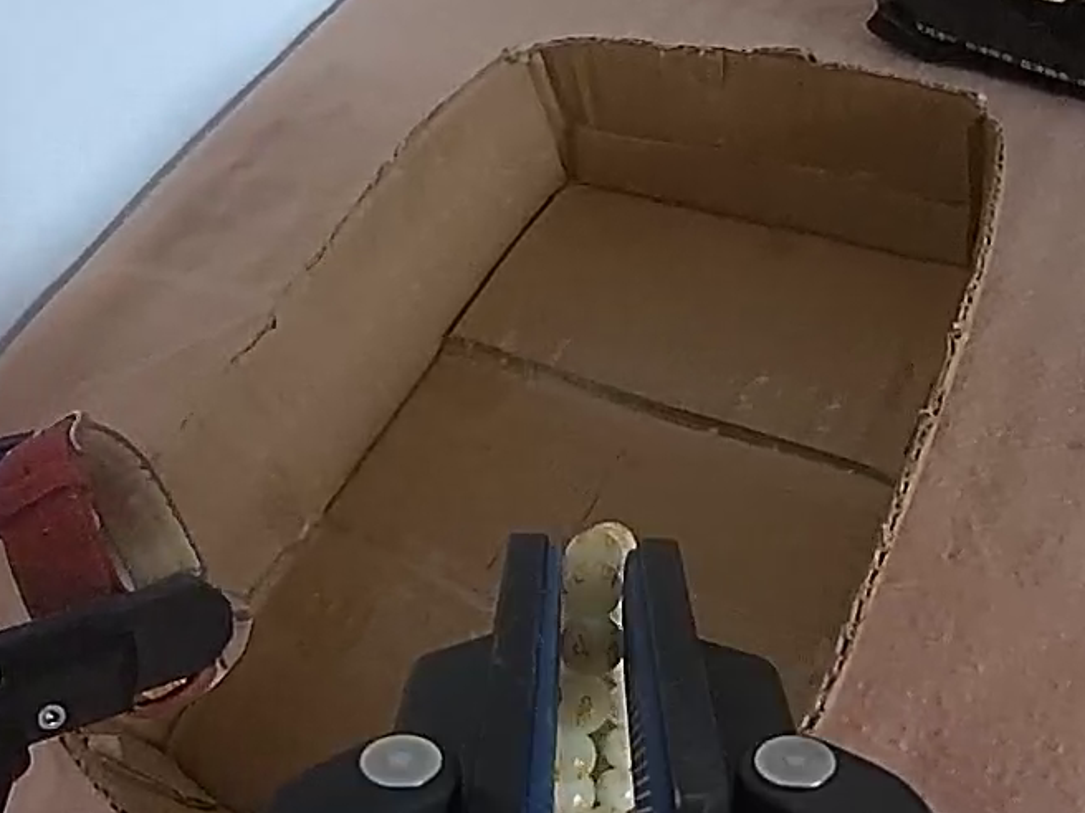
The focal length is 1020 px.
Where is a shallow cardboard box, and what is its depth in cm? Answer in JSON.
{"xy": [669, 291], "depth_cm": 32.5}
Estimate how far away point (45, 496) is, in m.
0.162
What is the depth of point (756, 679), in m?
0.091
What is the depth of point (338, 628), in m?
0.273
